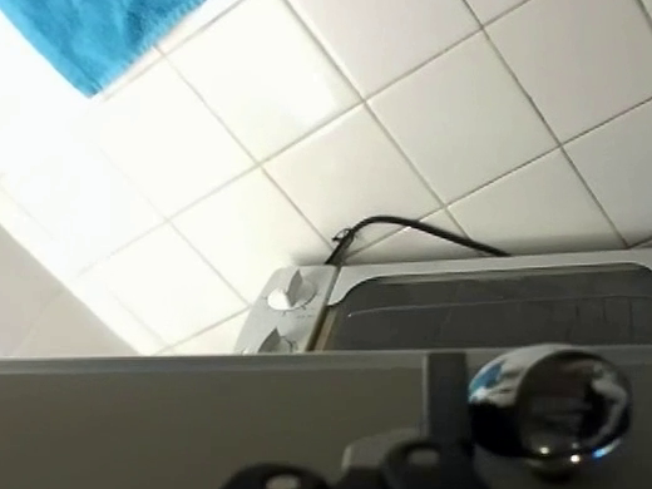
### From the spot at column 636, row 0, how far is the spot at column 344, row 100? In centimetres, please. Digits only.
23.4

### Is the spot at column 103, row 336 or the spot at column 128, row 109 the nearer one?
spot at column 128, row 109

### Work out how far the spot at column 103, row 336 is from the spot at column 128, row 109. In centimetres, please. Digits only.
26.3

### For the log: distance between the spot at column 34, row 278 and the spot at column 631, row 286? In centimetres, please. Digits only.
56.1

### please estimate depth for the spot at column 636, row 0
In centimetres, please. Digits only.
62.9

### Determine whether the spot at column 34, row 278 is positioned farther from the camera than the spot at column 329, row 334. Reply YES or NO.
YES

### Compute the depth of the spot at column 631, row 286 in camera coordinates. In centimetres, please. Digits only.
68.9

